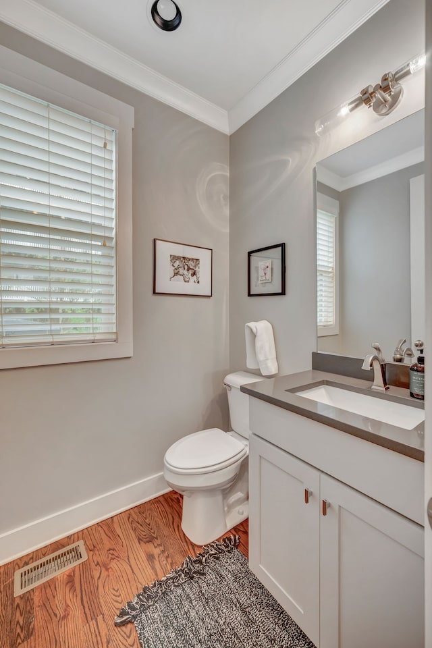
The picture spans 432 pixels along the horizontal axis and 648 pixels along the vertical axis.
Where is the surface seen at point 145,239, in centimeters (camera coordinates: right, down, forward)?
(-44, -53, 182)

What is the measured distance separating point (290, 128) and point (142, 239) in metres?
1.10

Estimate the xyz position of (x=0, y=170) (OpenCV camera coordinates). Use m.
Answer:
(-1.02, -0.73, 1.37)

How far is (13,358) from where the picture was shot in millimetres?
1408

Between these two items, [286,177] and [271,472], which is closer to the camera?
[271,472]

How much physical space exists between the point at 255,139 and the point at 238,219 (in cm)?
52

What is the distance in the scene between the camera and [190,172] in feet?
6.55

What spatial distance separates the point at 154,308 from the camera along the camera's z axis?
1.88 m

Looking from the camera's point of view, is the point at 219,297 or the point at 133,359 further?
the point at 219,297

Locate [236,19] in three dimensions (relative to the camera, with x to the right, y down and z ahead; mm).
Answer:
(104, -1535, 1454)

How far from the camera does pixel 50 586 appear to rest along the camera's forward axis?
4.23 ft

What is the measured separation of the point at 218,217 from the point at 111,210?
2.62ft

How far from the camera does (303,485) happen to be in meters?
1.03

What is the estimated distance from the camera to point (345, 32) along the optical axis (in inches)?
55.4

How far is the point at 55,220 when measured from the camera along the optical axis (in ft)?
4.95

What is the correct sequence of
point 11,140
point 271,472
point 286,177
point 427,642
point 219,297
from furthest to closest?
point 219,297 > point 286,177 > point 11,140 > point 271,472 > point 427,642

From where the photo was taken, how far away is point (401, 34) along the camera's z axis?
1.22 metres

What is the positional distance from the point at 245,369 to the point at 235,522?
0.93 meters

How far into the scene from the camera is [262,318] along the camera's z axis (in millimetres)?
1941

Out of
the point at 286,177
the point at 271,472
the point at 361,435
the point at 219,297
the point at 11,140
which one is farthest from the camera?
the point at 219,297

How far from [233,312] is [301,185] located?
0.96 m

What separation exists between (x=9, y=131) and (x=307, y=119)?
5.04ft

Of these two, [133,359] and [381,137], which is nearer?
[381,137]
